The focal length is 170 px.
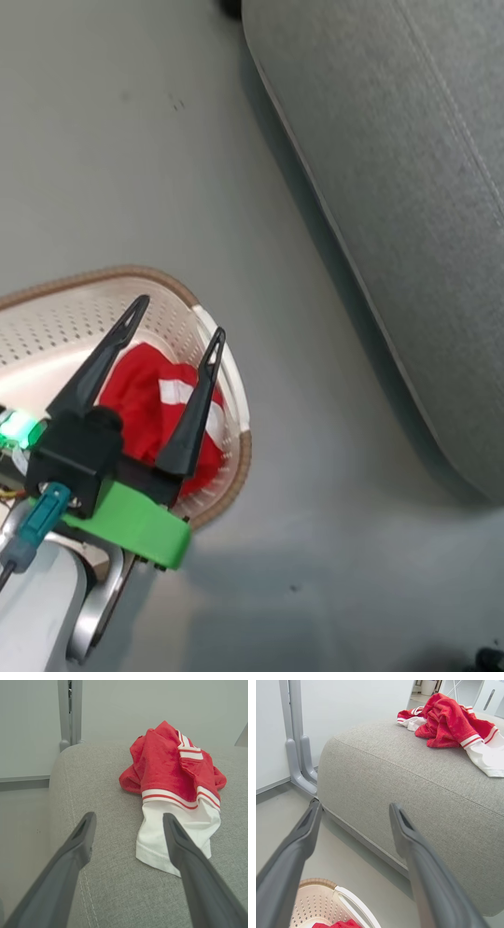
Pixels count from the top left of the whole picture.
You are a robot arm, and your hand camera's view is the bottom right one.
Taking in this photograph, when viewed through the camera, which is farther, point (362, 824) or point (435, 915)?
point (362, 824)

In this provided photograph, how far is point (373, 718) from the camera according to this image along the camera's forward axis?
0.962m

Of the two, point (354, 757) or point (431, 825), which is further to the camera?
point (354, 757)

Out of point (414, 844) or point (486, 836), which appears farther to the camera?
point (486, 836)

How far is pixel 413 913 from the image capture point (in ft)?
1.472

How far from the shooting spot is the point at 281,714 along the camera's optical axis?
0.503 meters

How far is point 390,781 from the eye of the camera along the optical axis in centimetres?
35.3

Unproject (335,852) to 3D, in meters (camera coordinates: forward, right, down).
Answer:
(0.523, -0.139, 0.155)

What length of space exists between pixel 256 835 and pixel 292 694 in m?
0.490

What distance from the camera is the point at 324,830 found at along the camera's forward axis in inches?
22.60

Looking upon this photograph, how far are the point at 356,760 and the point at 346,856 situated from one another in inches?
11.93

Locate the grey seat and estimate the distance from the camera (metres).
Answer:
(422, 800), 0.330 metres

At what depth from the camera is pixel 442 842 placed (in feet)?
1.085

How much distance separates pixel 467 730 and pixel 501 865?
9.67 inches

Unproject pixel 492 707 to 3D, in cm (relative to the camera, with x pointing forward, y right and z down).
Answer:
(286.7, 177.8, -153.3)

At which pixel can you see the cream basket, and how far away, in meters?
[322,900], 0.332 meters

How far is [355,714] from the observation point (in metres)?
0.819

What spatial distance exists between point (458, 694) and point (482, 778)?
12.629ft

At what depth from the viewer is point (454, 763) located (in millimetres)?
354
